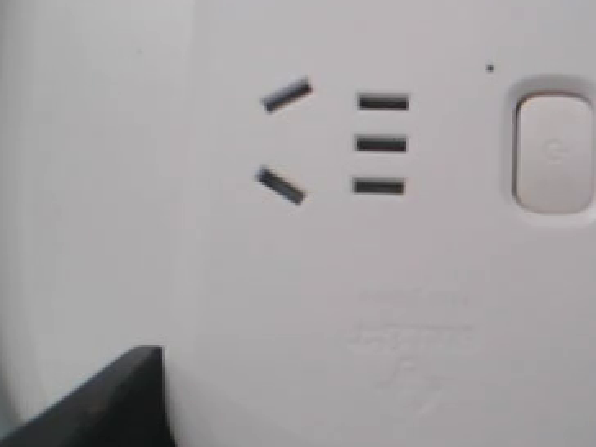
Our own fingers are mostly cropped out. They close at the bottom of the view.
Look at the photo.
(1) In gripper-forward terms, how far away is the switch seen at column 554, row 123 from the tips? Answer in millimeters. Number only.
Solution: 10
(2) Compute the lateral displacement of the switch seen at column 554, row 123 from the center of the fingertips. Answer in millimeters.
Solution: right: 20
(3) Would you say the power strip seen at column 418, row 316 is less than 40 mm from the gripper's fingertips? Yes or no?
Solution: yes
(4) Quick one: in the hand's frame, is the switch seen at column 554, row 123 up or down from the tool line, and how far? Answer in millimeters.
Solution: up: 45
